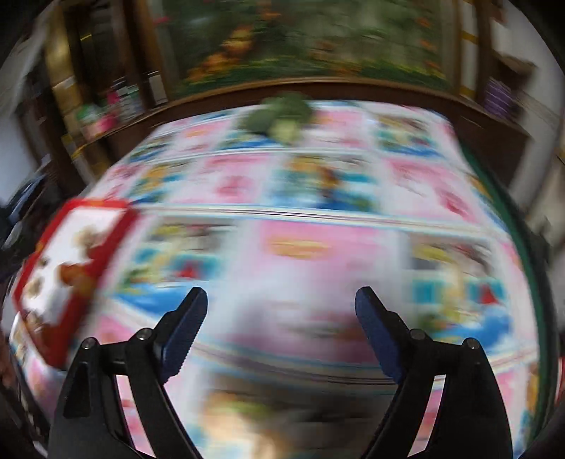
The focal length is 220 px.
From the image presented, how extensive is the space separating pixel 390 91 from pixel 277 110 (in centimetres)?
92.3

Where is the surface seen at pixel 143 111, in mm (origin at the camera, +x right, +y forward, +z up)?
(-985, 1157, 877)

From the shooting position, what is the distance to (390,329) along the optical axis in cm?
7.3

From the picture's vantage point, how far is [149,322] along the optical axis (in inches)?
6.34

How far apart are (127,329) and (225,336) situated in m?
0.107

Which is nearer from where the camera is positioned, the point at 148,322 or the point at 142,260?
the point at 148,322

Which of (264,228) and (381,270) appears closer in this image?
(381,270)

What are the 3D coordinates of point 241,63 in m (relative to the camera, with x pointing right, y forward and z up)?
(-0.221, 0.944, 0.963)

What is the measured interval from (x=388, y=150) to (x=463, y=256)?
8.32 inches

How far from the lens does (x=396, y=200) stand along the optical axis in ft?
0.730

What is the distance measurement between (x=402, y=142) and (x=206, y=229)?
344 mm

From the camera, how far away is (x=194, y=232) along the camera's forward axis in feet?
0.752

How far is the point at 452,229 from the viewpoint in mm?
182

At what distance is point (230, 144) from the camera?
1.231ft

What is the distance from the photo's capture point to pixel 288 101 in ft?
1.032

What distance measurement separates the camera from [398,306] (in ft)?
0.476

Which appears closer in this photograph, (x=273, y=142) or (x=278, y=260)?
(x=278, y=260)

